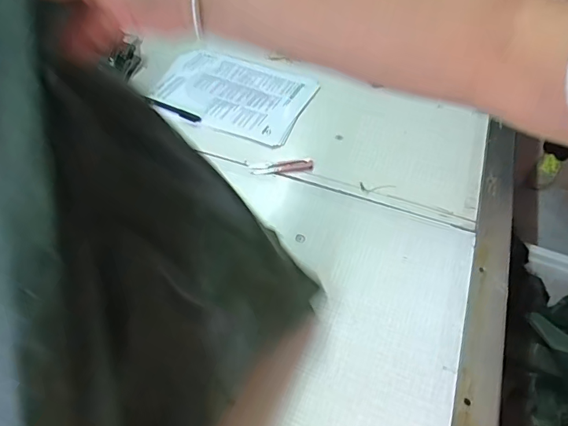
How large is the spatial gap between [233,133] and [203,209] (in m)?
0.398

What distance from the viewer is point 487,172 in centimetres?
74.6

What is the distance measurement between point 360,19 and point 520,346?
0.949 metres

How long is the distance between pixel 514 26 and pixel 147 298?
31.9 centimetres

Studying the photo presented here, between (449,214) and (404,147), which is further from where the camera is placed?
(404,147)

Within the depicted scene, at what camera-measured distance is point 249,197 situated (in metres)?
0.660

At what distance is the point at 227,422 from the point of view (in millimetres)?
475

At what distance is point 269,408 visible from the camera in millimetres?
486

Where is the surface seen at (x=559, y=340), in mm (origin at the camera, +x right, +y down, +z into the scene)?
(629, 290, 1000)

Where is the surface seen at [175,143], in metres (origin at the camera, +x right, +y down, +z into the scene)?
(-0.094, -0.060, 0.378)

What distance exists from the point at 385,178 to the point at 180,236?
1.583ft

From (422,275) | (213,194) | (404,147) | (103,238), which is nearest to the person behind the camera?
(103,238)

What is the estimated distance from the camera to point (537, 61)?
0.254 m

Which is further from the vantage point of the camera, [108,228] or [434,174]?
[434,174]

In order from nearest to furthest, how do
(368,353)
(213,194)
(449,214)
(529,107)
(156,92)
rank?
(529,107) < (213,194) < (368,353) < (449,214) < (156,92)

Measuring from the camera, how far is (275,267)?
0.450m

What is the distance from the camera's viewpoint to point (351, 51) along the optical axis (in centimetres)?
29.6

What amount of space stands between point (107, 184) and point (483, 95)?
10.96 inches

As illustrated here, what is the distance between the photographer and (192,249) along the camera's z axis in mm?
393

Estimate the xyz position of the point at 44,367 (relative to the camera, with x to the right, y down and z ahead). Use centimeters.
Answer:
(-14.2, 9.2, 26.0)

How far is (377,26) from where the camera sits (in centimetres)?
29.1

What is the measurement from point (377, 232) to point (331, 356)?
0.204 m

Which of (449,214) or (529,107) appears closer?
(529,107)
